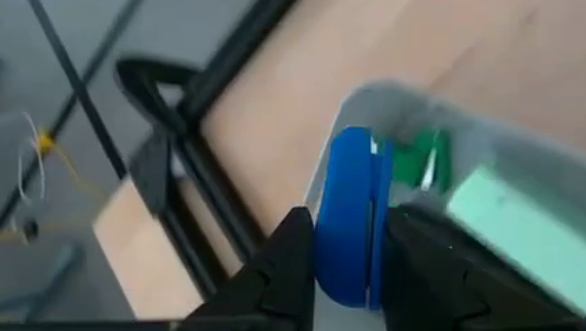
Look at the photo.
So how far away from us is the surface at <303, 252> in this picture? Use inches. Just the number.
Answer:
3.2
Depth of the surface at <332, 323> from the viewer? Use inches. Just the number.
Answer:
9.4
Estimate how far from the lens the surface at <512, 153> is. Use inches. Just the number.
Answer:
9.9
Can you tell how far the surface at <64, 243> is from the camera? Use inches. Just the number.
Answer:
83.4
Depth of the surface at <108, 15> from the viewer? Use inches. Just the number.
Answer:
71.7
Compare the surface at <477, 45> with the surface at <196, 46>: which one is closer to the camera?
Answer:
surface at <477, 45>
